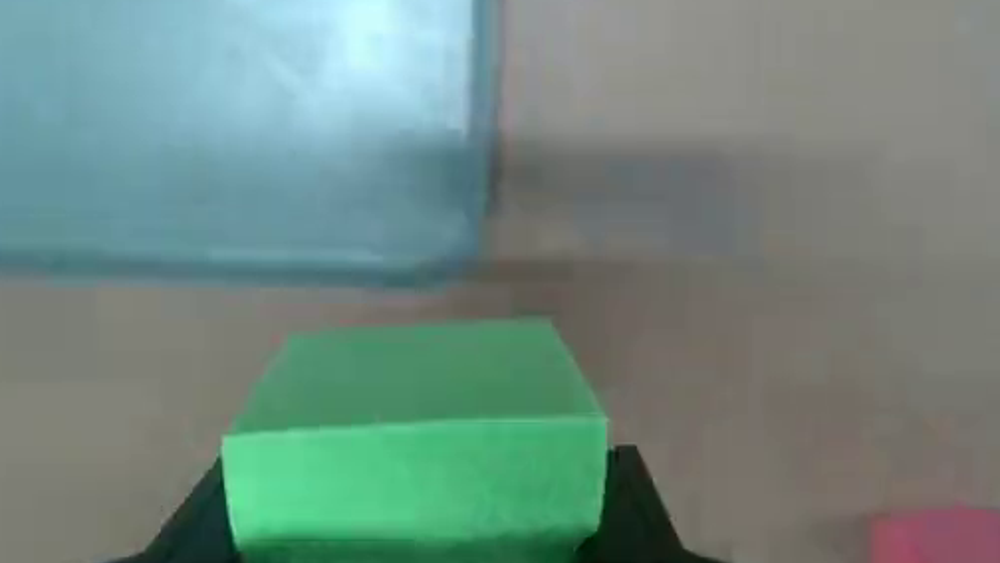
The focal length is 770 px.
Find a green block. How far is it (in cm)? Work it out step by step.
Position in the image: (413, 470)
Endpoints: (229, 509), (600, 509)
Span in the image = 600 - 229 = 371 px
True span: about 5.4 cm
Distance = focal length * true span / span in the image = 770 * 5.4 / 371 = 11.2 cm
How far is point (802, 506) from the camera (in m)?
0.389
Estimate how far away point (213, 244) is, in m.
0.361
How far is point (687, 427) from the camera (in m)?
0.380
